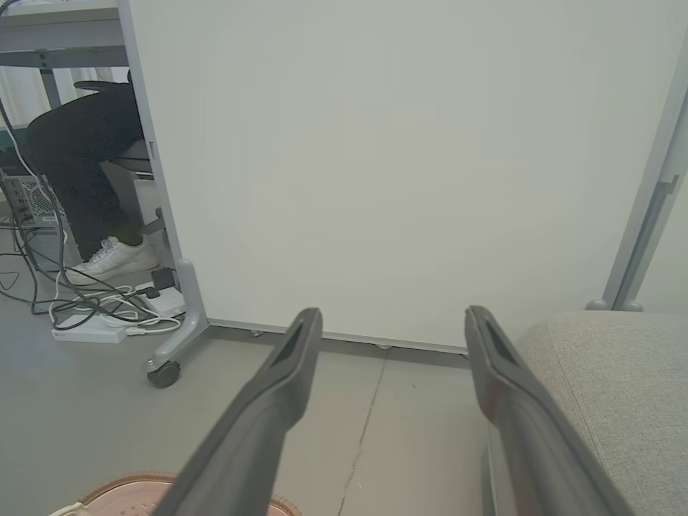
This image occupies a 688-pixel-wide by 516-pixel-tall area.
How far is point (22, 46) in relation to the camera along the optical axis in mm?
787

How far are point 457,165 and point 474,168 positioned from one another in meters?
0.031

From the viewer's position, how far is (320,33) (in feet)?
1.958

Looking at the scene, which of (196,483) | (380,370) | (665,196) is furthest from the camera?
(380,370)

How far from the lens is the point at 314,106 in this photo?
65.0cm

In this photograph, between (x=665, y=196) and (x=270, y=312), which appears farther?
(x=270, y=312)

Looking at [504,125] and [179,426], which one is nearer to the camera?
[504,125]

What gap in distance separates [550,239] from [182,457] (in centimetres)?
78.0

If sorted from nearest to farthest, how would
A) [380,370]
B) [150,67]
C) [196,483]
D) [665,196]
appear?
[196,483] → [665,196] → [150,67] → [380,370]

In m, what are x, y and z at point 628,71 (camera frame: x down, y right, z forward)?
(-0.303, 0.457, 0.509)

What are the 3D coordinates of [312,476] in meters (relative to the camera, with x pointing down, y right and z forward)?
(0.367, -0.052, 0.602)

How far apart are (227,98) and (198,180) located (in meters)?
0.182

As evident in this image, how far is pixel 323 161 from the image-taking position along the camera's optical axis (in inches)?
27.15

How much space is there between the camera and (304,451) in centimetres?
64.7

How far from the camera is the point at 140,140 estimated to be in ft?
4.127

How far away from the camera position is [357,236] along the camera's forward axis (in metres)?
0.739

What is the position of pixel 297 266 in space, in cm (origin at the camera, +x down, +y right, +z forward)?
(2.0, -10.1, 80.5)

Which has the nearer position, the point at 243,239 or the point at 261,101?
the point at 261,101

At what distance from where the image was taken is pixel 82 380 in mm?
843

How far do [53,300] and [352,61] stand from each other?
3.624ft

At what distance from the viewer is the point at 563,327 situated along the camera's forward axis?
1.362 ft

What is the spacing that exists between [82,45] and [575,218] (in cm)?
102.4

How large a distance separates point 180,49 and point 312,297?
1.783 ft
